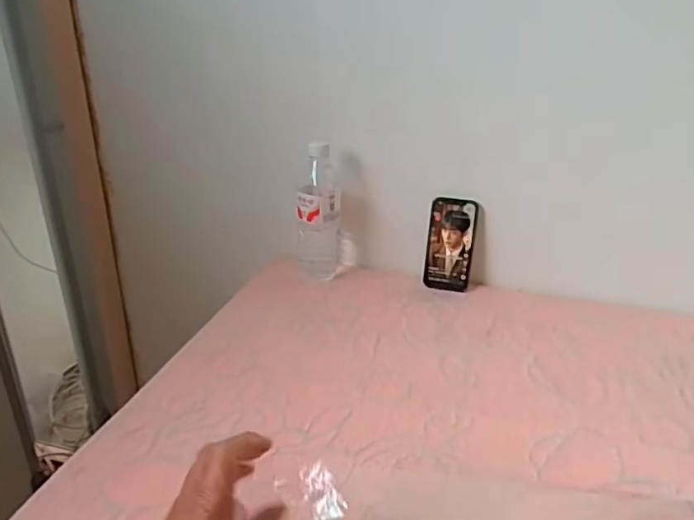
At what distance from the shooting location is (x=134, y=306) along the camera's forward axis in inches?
45.65

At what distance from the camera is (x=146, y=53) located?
1.008 metres

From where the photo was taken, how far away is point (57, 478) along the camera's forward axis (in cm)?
53.8

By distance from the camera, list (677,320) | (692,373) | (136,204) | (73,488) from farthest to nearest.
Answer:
(136,204)
(677,320)
(692,373)
(73,488)

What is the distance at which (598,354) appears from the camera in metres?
0.751

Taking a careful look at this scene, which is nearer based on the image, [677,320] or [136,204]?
[677,320]

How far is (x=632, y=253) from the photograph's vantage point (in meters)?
0.992

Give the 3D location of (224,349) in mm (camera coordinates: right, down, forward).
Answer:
(-159, 116, 730)

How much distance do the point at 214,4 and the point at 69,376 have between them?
1.181m

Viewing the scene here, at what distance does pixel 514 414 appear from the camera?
63.8cm

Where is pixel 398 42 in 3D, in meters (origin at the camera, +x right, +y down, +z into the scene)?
(0.098, -0.419, 1.090)

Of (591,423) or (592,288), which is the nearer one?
(591,423)

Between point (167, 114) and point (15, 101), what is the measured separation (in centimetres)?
33.4

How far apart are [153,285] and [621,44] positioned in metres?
0.992

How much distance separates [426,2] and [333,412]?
0.799m

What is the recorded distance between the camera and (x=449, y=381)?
69.2 centimetres

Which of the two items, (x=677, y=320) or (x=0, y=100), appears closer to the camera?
(x=677, y=320)

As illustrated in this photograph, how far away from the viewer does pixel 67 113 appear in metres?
0.989

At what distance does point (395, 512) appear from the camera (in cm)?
51.5

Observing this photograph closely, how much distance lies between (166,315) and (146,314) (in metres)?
0.042

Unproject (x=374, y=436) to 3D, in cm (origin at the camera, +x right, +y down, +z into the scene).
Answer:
(3.0, 19.0, 60.5)

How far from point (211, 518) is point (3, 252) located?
1.161 metres

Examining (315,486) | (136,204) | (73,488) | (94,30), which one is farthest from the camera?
(136,204)
